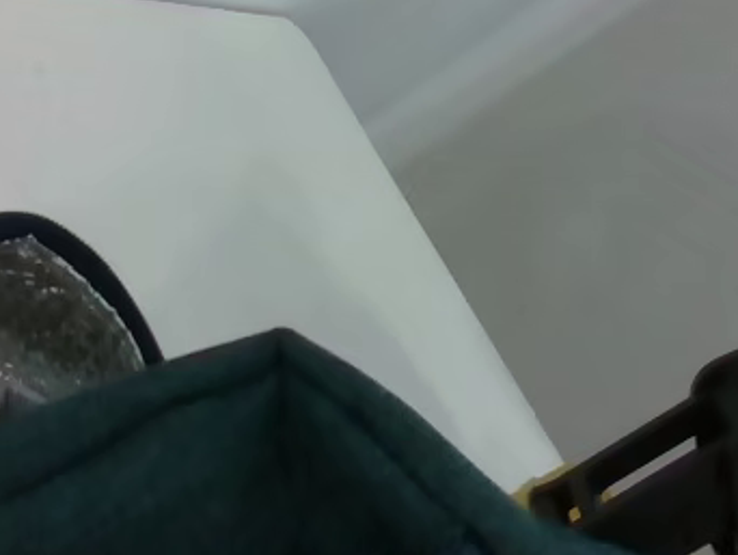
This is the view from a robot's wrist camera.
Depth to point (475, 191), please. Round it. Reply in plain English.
The distance from the camera to point (475, 191) is 1.5 meters.
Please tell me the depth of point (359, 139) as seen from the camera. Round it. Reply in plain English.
The estimated depth of point (359, 139) from the camera is 0.9 meters.
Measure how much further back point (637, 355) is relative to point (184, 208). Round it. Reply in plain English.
From the viewpoint, point (637, 355) is farther than point (184, 208) by approximately 0.9 meters.
